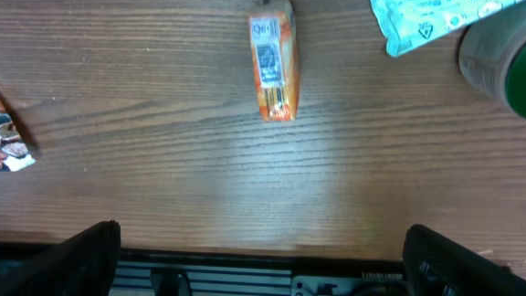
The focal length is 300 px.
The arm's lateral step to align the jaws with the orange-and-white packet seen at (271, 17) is 4mm to the right.
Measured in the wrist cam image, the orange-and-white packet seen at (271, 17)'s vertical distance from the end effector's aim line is 59mm up.
